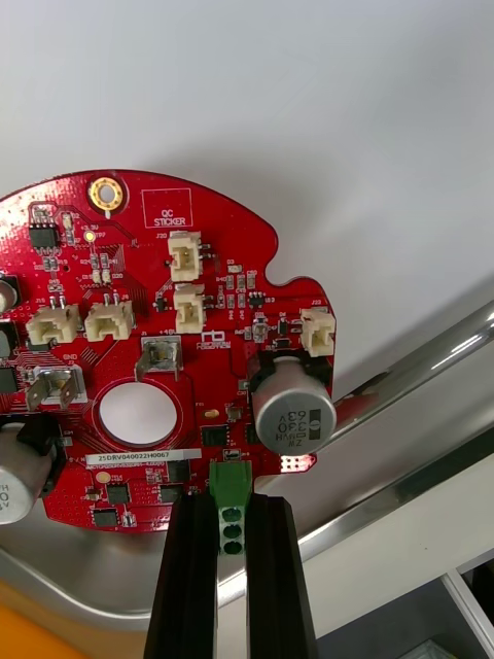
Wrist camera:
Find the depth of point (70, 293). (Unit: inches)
That's 3.6 inches.
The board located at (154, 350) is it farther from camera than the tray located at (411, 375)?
No.
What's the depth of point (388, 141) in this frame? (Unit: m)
I'd say 0.113 meters.
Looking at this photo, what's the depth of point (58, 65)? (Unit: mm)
About 100 millimeters.
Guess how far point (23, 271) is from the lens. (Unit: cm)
8.9 centimeters, roughly.
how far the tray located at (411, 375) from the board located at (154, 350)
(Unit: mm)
approx 90 millimeters
